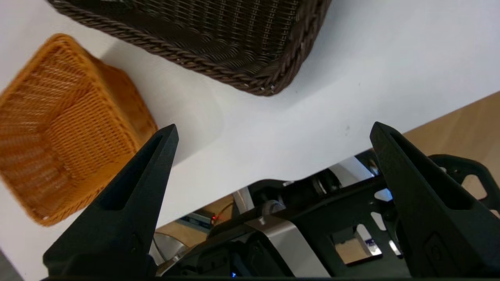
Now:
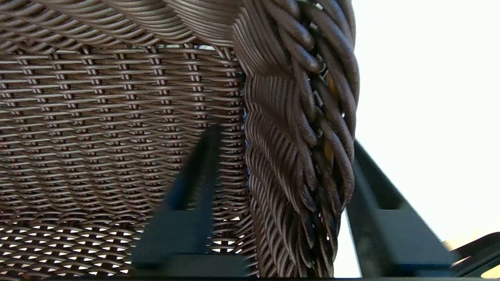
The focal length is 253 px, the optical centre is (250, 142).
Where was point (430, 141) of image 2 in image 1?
[399, 71]
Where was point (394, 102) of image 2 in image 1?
[382, 35]
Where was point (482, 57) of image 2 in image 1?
[444, 21]
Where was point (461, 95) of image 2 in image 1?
[426, 44]
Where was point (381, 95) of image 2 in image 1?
[376, 27]
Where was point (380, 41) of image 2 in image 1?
out of view
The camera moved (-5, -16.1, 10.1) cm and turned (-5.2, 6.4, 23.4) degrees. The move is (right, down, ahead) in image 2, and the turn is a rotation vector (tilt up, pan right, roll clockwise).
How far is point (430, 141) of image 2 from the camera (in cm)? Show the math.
Same point in image 1: (399, 71)
Lens distortion: small
With the camera's turn undone = (399, 71) rotated by (5.2, -6.4, -23.4) degrees = (325, 2)
Shift in y = 2 − 141 = -139 px
Pixels from centre = 2 − 142 = -140 px
Depth = (focal length × move down − pixels from centre × move ahead) / shift = (253 × (-16.1) − (-140) × 10.1) / (-139) = (-4073.3 − (-1414)) / (-139) = -2659.3 / (-139) = 19.1 cm
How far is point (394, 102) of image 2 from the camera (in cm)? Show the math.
Same point in image 1: (382, 35)
Lens distortion: small
With the camera's turn undone = (382, 35) rotated by (5.2, -6.4, -23.4) degrees = (297, -27)
Shift in y = -27 − 102 = -129 px
Pixels from centre = -27 − 142 = -169 px
Depth = (focal length × move down − pixels from centre × move ahead) / shift = (253 × (-16.1) − (-169) × 10.1) / (-129) = (-4073.3 − (-1706.9)) / (-129) = -2366.4 / (-129) = 18.3 cm
